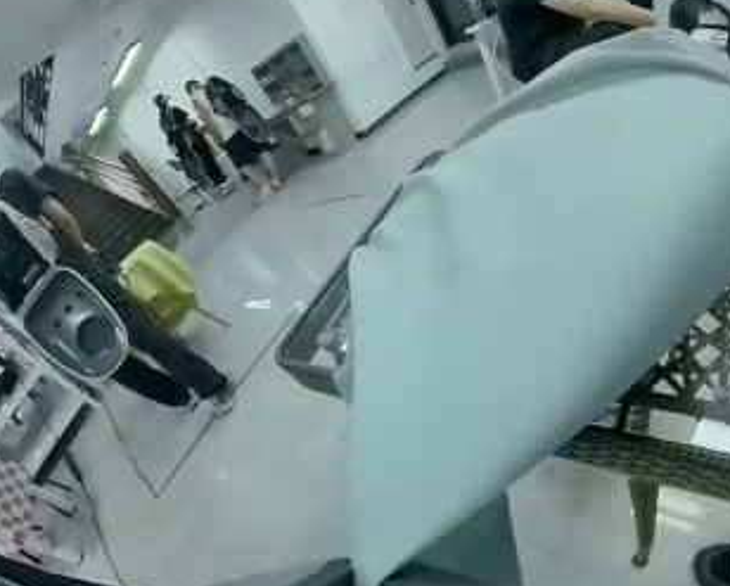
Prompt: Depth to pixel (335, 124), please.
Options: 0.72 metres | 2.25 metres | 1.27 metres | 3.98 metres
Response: 3.98 metres

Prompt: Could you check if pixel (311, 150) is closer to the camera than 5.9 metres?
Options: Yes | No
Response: Yes

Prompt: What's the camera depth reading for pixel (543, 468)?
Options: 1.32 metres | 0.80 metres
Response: 0.80 metres

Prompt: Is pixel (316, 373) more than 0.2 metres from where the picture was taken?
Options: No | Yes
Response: Yes

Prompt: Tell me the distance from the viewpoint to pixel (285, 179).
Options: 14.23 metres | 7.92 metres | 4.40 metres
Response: 4.40 metres

